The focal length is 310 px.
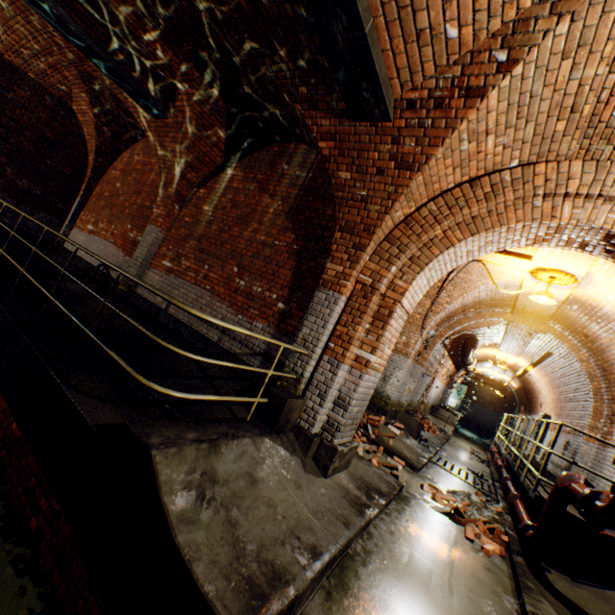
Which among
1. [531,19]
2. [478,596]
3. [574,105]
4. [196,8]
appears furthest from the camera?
[196,8]

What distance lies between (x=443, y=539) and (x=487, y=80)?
217 inches

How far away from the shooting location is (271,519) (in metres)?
2.69

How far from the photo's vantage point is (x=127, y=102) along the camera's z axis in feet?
22.8

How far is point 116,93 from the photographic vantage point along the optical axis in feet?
22.9

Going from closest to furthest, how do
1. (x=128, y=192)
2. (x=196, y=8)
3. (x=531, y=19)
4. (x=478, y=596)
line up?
(x=531, y=19) → (x=478, y=596) → (x=196, y=8) → (x=128, y=192)

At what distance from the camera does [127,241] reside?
789 centimetres

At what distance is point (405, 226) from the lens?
168 inches

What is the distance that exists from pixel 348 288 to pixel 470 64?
268 cm

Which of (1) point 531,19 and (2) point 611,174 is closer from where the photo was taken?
(1) point 531,19

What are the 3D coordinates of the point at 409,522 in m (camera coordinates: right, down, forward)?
(1.42, 2.98, 4.27)

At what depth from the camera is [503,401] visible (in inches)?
1104

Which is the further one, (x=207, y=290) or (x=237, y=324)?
(x=207, y=290)

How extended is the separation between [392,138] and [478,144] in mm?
978

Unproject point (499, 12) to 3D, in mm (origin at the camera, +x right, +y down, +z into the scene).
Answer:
(1591, -2453, 2553)

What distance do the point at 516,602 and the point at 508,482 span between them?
503 centimetres

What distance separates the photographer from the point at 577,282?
5.71 m

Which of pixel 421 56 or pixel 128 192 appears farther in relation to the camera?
pixel 128 192

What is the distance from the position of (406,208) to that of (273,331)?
2.70 meters

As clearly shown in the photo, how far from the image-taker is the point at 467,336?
12312 millimetres

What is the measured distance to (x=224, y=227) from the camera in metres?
6.27

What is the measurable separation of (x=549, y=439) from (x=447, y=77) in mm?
13853

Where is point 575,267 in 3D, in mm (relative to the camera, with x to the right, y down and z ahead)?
(4613, -687, 5301)
